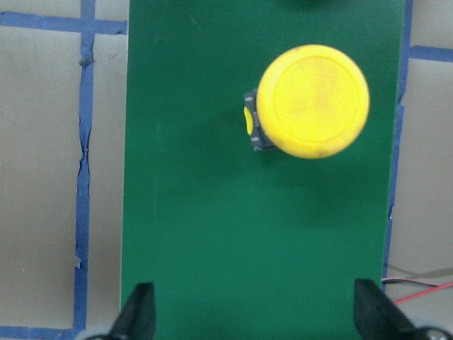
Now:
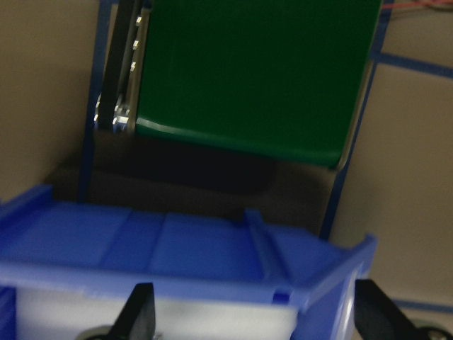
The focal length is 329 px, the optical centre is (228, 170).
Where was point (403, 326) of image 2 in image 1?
on the gripper
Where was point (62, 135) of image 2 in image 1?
out of view
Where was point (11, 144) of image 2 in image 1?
out of view
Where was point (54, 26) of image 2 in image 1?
out of view
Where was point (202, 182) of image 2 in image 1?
out of view
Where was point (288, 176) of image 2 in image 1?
out of view
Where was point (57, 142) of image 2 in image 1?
out of view
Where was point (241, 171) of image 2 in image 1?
out of view
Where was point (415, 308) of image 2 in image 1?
out of view
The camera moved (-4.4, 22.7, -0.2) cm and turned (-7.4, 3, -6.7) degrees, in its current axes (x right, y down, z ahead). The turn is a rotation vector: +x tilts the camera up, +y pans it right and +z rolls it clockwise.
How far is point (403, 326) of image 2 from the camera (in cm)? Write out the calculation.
Match in image 1: it moves with the camera, so can't triangulate
Estimated depth ≈ 10.9 cm
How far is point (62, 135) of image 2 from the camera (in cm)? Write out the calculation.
Match in image 1: out of view, so can't triangulate
Estimated depth ≈ 28.9 cm
